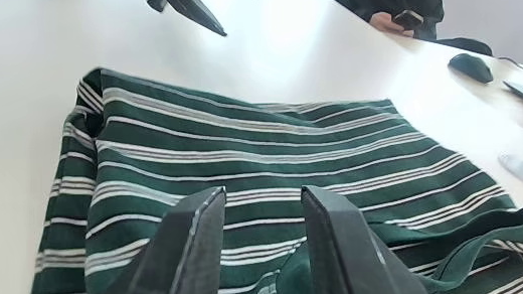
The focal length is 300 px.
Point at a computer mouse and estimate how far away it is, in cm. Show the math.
Pixel: (469, 64)
Edges: (455, 57), (491, 76)
Apparent size = sqrt((491 - 455)^2 + (76 - 57)^2) = 41 px
Physical size ≈ 8.6 cm
Depth = focal length * physical size / apparent size = 300 * 8.6 / 41 = 62.9 cm
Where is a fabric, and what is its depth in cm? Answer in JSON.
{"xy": [145, 144], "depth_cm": 20.1}
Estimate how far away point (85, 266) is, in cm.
13.3
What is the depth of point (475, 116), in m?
0.452
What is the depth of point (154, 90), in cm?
23.5
